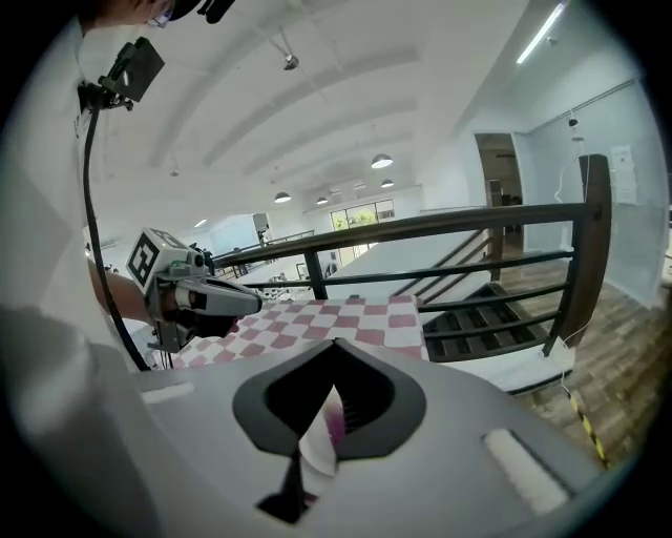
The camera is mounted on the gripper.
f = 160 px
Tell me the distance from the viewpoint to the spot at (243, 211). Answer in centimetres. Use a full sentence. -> The distance from the camera to the spot at (243, 211) is 518.3 cm.
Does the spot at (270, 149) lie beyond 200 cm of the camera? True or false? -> true
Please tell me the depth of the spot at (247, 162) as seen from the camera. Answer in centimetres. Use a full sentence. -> In camera coordinates, the spot at (247, 162) has a depth of 394.3 cm.
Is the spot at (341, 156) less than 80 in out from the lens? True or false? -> false
